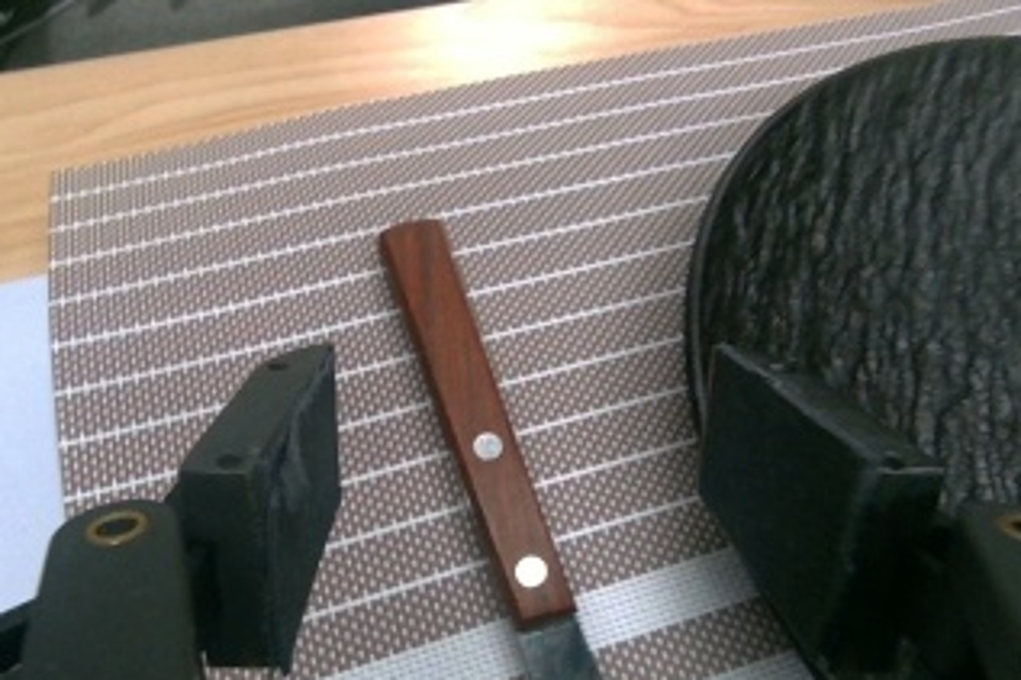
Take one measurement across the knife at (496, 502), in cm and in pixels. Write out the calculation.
Real size ≈ 1.3 cm
Edges: (474, 511), (532, 490)
Size in pixels = √((532 − 474)² + (511 − 490)²) = 62 px
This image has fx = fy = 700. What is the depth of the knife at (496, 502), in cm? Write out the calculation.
Distance = focal length × real size / size in pixels = 700 × 1.3 / 62 = 14.7 cm
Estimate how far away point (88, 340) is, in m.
0.167
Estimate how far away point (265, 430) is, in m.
0.080
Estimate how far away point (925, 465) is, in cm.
7.1
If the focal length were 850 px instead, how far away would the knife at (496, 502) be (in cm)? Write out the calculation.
Distance = focal length × real size / size in pixels = 850 × 1.3 / 62 = 17.8 cm
